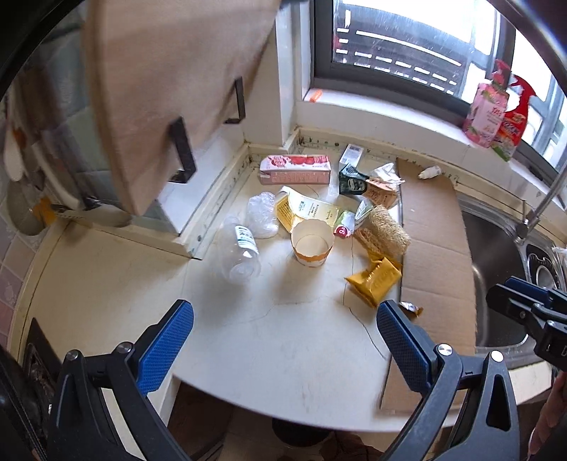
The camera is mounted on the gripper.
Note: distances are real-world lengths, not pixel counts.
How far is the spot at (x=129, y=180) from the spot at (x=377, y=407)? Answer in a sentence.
The spot at (x=377, y=407) lies at a distance from the spot at (x=129, y=180) of about 37.3 cm.

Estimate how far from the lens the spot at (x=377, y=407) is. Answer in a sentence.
Looking through the camera, the spot at (x=377, y=407) is about 20.1 cm away.

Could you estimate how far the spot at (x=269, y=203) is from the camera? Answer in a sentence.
The spot at (x=269, y=203) sits 31.7 cm from the camera.

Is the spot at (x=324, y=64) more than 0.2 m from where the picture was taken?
yep

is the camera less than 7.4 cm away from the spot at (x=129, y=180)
nope

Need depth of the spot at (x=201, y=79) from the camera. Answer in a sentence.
The spot at (x=201, y=79) appears at a camera distance of 16.7 cm.

